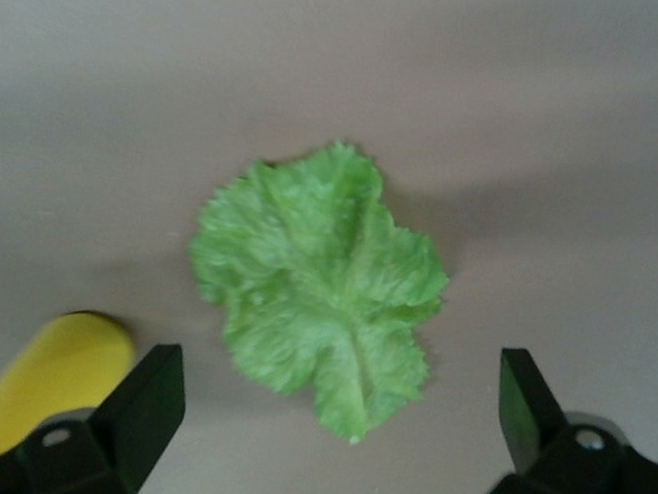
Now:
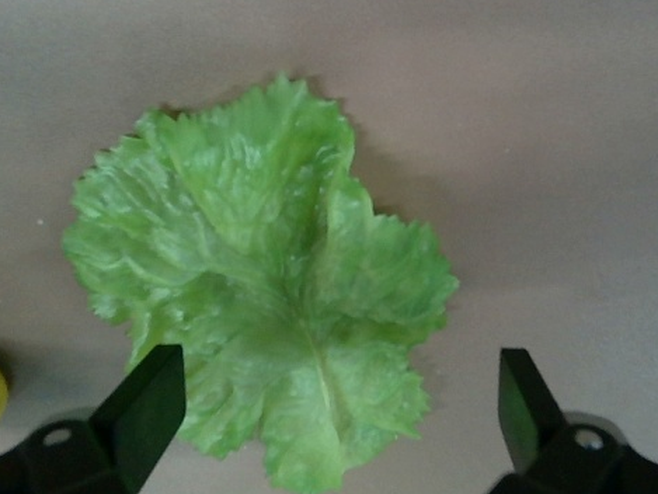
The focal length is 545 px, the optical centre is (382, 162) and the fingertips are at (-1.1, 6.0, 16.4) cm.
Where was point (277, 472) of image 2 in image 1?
[322, 415]
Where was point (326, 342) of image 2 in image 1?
[358, 322]
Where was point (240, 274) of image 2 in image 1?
[304, 270]
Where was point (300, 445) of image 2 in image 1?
[338, 399]
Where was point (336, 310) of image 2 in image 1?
[366, 296]
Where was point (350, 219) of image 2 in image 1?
[378, 231]
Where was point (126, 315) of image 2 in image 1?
[223, 299]
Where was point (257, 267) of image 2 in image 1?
[315, 266]
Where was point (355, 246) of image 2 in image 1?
[382, 247]
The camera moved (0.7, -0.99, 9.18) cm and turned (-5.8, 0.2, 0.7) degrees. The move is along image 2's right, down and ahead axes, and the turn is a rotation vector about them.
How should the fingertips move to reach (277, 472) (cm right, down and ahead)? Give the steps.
Same point in image 1: (322, 415)
Lens distortion: small
Corrected for the turn = (322, 415) rotated by (5.8, -0.2, -0.7) degrees = (325, 352)
Parallax in y = 352 − 472 = -120 px
Pixels from centre = 352 − 162 = 190 px
Depth = (focal length × move down − pixels from centre × move ahead) / parallax = (545 × (-0.99) − 190 × 9.18) / (-120) = (-539.55 − 1744.2) / (-120) = -2283.75 / (-120) = 19.0 cm
Right of the camera = (x − centre x) × depth / focal length = (277 − 382) × 19.0 / 545 = -3.7 cm
Down from the camera = (y − centre y) × depth / focal length = (472 − 162) × 19.0 / 545 = 10.8 cm
From the fingertips = (right, down, depth) − fingertips = (-3.7, 10.8, 19.0) − (-1.1, 6.0, 16.4) = (-2.6, 4.8, 2.6) cm
Would the fingertips close on that exact spot? no
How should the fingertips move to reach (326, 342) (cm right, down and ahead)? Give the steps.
Same point in image 1: (358, 322)
Lens distortion: small
Corrected for the turn = (358, 322) rotated by (5.8, -0.2, -0.7) degrees = (358, 264)
Parallax in y = 264 − 342 = -78 px
Pixels from centre = 264 − 162 = 102 px
Depth = (focal length × move down − pixels from centre × move ahead) / parallax = (545 × (-0.99) − 102 × 9.18) / (-78) = (-539.55 − 936.36) / (-78) = -1475.91 / (-78) = 18.9 cm
Right of the camera = (x − centre x) × depth / focal length = (326 − 382) × 18.9 / 545 = -1.9 cm
Down from the camera = (y − centre y) × depth / focal length = (342 − 162) × 18.9 / 545 = 6.2 cm
From the fingertips = (right, down, depth) − fingertips = (-1.9, 6.2, 18.9) − (-1.1, 6.0, 16.4) = (-0.8, 0.2, 2.5) cm
Would the fingertips close on that exact spot? no
